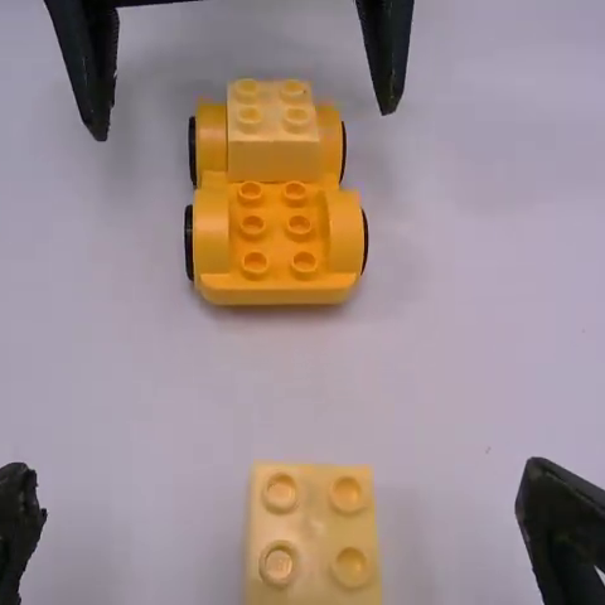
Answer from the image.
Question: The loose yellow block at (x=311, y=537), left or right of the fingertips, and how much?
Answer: Something like 8 mm right.

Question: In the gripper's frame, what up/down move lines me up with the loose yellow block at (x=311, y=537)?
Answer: Move the gripper 28 mm down.

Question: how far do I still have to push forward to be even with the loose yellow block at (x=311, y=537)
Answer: Roughly 12 mm.

